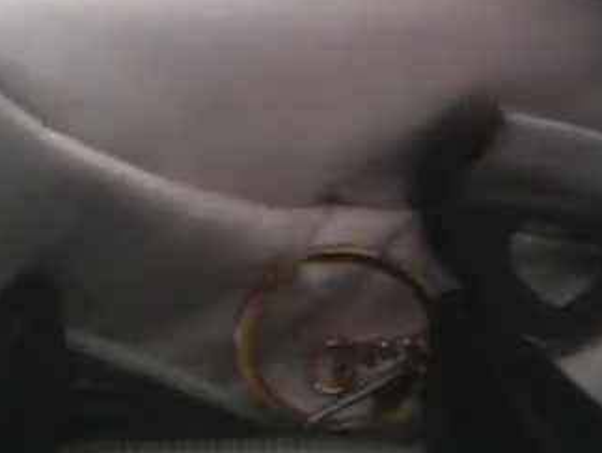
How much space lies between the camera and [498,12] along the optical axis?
0.13m

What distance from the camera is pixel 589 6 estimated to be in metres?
0.13

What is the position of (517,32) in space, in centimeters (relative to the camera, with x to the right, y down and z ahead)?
(3.1, -2.7, 12.9)

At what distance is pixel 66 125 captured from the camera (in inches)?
4.41

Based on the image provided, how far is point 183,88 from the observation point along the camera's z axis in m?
0.12

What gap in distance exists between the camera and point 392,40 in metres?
0.12

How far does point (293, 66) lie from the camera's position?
120mm

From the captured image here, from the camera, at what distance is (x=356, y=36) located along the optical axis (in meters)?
0.12

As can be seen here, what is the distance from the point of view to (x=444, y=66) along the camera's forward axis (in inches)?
4.99

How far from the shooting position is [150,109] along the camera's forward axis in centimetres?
11.6

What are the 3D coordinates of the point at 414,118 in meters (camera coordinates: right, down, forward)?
(0.016, -0.015, 0.128)
